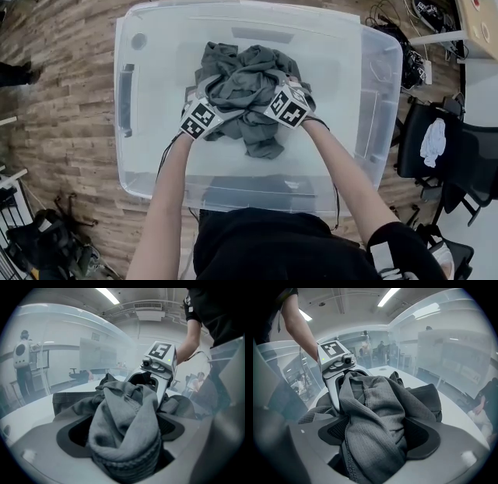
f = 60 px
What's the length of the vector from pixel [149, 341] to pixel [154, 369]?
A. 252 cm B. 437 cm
A

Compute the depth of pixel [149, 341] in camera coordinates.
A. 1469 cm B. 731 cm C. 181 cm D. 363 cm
C

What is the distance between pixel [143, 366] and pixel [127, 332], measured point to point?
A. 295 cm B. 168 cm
A

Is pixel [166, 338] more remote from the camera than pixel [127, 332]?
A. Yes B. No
B

